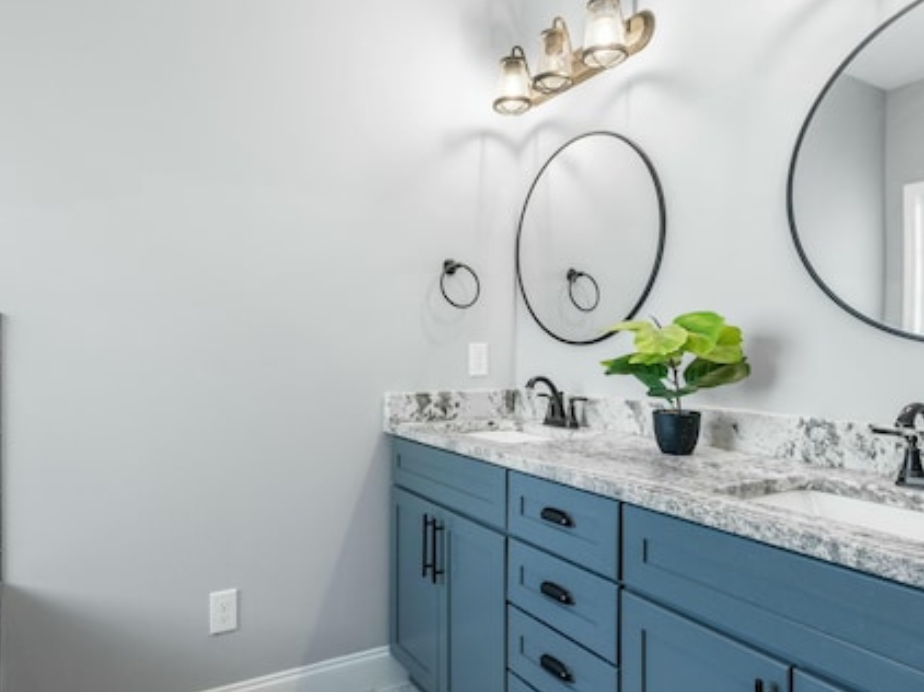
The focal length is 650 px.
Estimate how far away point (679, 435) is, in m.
1.644
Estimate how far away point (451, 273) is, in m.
2.416
